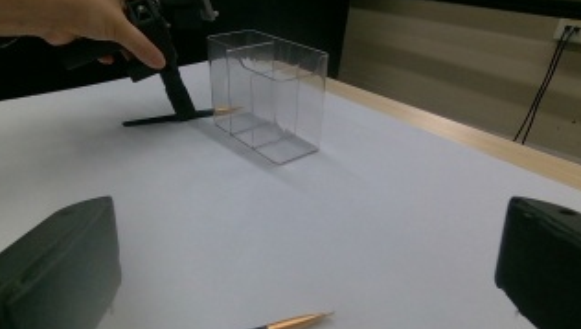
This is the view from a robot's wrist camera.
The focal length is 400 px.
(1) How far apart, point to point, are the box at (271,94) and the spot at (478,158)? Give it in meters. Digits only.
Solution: 0.226
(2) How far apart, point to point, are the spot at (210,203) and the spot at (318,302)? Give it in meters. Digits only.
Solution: 0.134
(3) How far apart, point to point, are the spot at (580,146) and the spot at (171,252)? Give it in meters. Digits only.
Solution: 1.485
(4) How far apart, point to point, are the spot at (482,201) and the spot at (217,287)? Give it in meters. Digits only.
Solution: 0.240
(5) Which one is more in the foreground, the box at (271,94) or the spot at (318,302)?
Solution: spot at (318,302)
